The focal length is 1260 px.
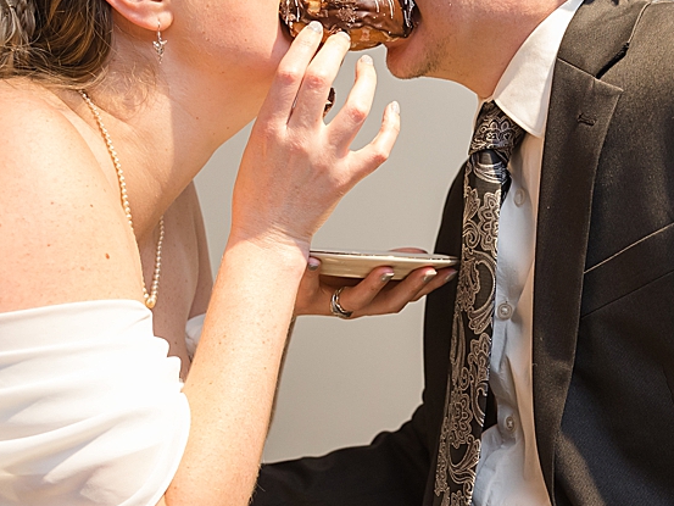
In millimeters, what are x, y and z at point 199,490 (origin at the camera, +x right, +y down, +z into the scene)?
(-143, 249, 1315)

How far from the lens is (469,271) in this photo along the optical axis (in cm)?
162

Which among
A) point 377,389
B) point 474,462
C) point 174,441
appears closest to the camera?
point 174,441

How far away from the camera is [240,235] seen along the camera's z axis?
4.88ft

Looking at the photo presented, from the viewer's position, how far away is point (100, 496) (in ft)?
4.15

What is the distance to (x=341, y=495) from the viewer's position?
1.96 metres

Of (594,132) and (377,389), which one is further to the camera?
(377,389)

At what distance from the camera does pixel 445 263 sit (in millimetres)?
1692

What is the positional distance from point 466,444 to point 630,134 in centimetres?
45

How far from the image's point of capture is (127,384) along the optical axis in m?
1.29

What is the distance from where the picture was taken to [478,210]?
1637mm

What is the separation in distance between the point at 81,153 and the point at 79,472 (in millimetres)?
366

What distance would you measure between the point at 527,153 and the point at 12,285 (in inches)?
27.0

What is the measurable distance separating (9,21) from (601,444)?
0.93m

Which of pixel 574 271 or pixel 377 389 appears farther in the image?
pixel 377 389

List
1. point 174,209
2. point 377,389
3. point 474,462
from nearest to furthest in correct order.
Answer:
point 474,462
point 174,209
point 377,389

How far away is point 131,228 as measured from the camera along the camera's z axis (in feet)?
4.87

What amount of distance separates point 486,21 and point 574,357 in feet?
1.62

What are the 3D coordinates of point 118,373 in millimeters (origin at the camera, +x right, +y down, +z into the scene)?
(-222, 124, 1295)

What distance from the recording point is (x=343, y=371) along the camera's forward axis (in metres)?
3.26

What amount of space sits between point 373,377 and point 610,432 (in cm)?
179

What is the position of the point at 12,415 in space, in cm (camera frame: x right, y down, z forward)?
(-33, 17, 129)
